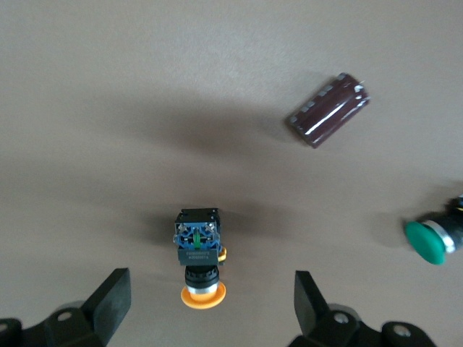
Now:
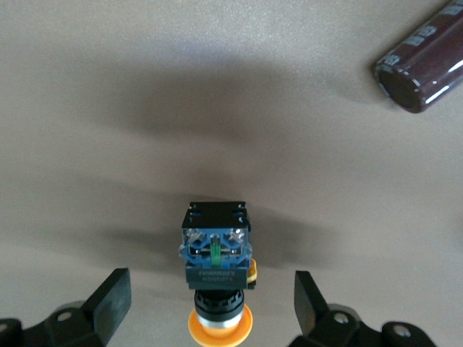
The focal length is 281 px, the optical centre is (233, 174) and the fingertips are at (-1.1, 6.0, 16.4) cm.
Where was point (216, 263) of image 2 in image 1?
[197, 246]
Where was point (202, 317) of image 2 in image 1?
[189, 286]
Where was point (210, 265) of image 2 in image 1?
[193, 248]
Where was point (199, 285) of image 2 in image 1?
[186, 262]
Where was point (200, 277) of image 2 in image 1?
[187, 256]
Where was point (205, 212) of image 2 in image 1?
[190, 214]
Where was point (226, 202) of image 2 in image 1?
[204, 208]
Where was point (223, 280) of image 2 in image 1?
[202, 258]
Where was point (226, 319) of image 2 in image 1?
[206, 287]
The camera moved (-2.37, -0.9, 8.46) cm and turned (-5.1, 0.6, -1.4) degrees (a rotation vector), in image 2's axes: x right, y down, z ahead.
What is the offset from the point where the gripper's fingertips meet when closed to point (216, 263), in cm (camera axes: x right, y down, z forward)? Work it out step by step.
Match in image 1: (197, 246)
Lens distortion: small
Without the rotation = (197, 246) rotated by (5.1, -0.6, 1.4) degrees = (193, 219)
Shift in y = 219 − 263 = -44 px
Pixels from centre = 219 − 174 = 45 px
Depth = (focal length × move down − pixels from centre × move ahead) ÷ shift = (281 × (-0.9) − 45 × 8.46) ÷ (-44) = (-252.9 − 380.7) ÷ (-44) = -633.6 ÷ (-44) = 14.4 cm
Right of the camera = (x − centre x) × depth ÷ focal length = (216 − 233) × 14.4 ÷ 281 = -0.9 cm
Down from the camera = (y − centre y) × depth ÷ focal length = (263 − 174) × 14.4 ÷ 281 = 4.6 cm
From the fingertips = (right, down, depth) − fingertips = (-0.9, 4.6, 14.4) − (-1.1, 6.0, 16.4) = (0.2, -1.4, -2.0) cm
Would the fingertips close on that exact spot? maybe
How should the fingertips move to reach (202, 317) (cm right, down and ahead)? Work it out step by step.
Match in image 1: (189, 286)
Lens distortion: small
Without the rotation = (189, 286) rotated by (5.1, -0.6, 1.4) degrees = (185, 257)
Shift in y = 257 − 317 = -60 px
Pixels from centre = 257 − 174 = 83 px
Depth = (focal length × move down − pixels from centre × move ahead) ÷ shift = (281 × (-0.9) − 83 × 8.46) ÷ (-60) = (-252.9 − 702.18) ÷ (-60) = -955.08 ÷ (-60) = 15.9 cm
Right of the camera = (x − centre x) × depth ÷ focal length = (202 − 233) × 15.9 ÷ 281 = -1.8 cm
Down from the camera = (y − centre y) × depth ÷ focal length = (317 − 174) × 15.9 ÷ 281 = 8.1 cm
From the fingertips = (right, down, depth) − fingertips = (-1.8, 8.1, 15.9) − (-1.1, 6.0, 16.4) = (-0.7, 2.1, -0.5) cm
Would the fingertips close on that exact spot? no
